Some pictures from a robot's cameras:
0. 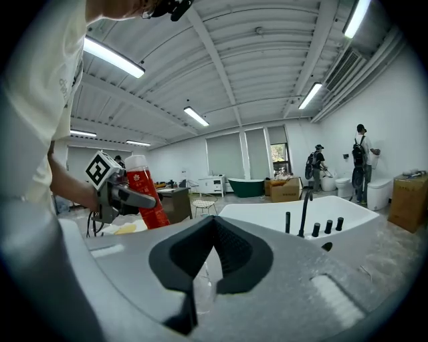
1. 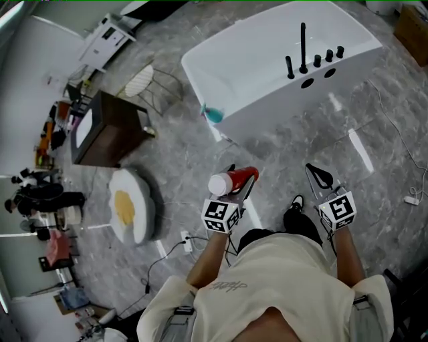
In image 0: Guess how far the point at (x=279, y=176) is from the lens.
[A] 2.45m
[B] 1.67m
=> [A]
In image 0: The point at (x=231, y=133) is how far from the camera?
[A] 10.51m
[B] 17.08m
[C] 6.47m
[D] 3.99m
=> [D]
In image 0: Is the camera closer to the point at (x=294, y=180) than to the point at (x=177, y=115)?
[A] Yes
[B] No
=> [A]
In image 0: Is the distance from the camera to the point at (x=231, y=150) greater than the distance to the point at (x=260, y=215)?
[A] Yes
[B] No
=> [A]
